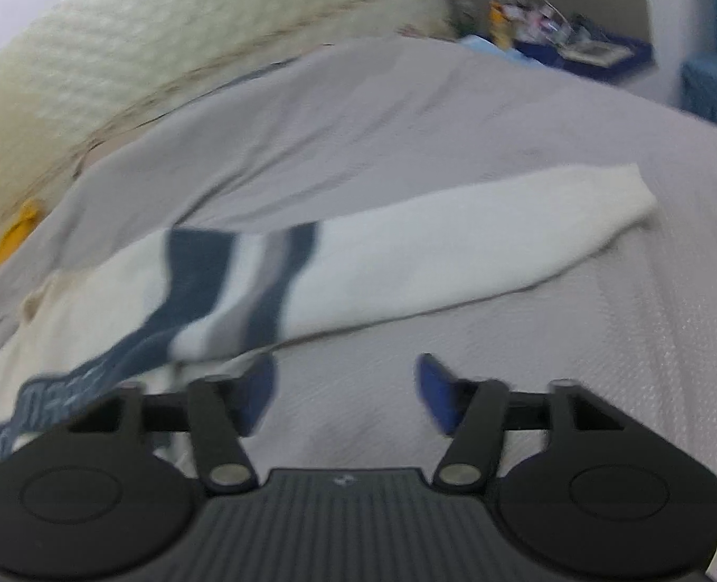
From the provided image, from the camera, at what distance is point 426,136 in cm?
46.4

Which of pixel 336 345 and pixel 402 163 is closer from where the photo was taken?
pixel 336 345

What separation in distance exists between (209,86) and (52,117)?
39.3 cm

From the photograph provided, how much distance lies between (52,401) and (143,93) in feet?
2.272

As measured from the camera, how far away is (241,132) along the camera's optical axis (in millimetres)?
554

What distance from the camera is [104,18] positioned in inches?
22.06

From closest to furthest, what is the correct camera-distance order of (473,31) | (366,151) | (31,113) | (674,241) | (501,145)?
(674,241) < (501,145) < (366,151) < (31,113) < (473,31)

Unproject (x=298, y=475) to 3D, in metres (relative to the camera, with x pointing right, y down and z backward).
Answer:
(-0.009, 0.029, -0.055)

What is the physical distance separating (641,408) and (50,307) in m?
0.628

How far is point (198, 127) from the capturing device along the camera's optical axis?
54.3cm

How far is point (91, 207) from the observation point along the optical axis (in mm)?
533

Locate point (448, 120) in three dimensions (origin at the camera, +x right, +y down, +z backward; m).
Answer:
(0.118, -0.220, -0.466)

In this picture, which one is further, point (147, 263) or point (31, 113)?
point (31, 113)

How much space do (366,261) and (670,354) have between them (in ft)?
0.788

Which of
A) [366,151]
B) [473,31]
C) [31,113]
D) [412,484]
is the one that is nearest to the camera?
[412,484]

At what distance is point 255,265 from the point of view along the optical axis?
36.9 centimetres

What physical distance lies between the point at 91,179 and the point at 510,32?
1.018 metres

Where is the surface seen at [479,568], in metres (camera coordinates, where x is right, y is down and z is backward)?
(0.015, 0.034, -0.037)

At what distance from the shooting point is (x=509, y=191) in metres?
0.305

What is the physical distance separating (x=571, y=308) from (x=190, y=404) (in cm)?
23.5

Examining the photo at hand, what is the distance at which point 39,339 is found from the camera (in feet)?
1.278

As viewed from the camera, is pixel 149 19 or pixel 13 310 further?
pixel 149 19

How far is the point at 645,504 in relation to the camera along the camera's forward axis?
0.041 meters
